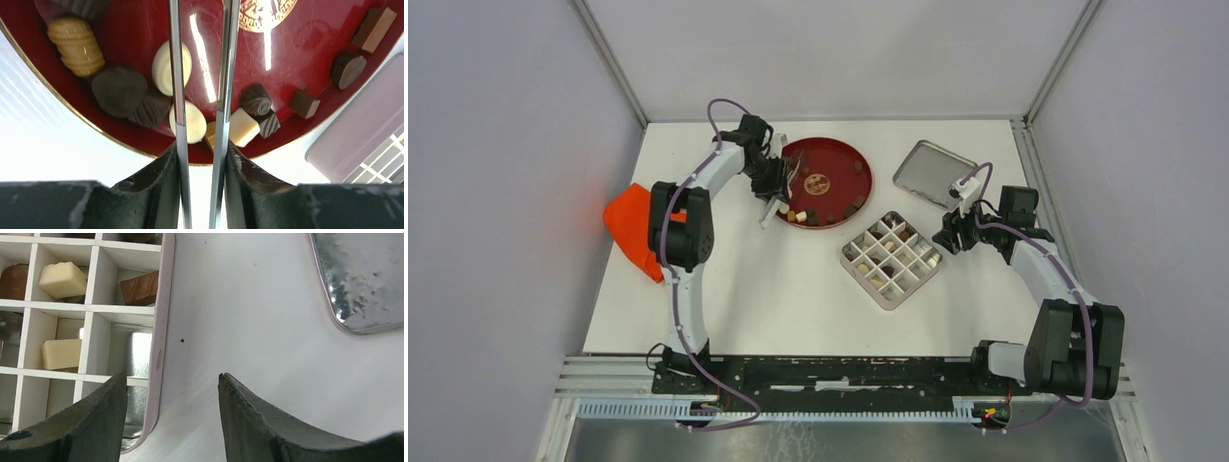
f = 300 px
> Tell me the distance from the camera to the counter at [243, 316]. Use mm. Say it as you would aloud.
Two hundred forty-four millimetres
> Tell me the distance from the camera to the point at [140, 394]. Use mm. Say it as you would aloud.
Two hundred thirty-three millimetres
> Tell me the distance from the camera to the point at [311, 356]. Use mm. Say it as you would aloud.
Two hundred forty-two millimetres
> Tell me the distance from the camera to the point at [351, 398]. Use mm. Say it as you would aloud.
Two hundred thirty-nine millimetres
> Tell me the distance from the camera to the point at [103, 315]. Use mm. Say it as you would aloud.
Two hundred two millimetres
> Tell me the distance from the camera to the point at [352, 390]. Use mm. Say it as you would aloud.
Two hundred thirty-nine millimetres
> need distance the counter at [243, 316] to the point at [142, 317]
Use mm. Say it as you would aloud.
Eighty-four millimetres
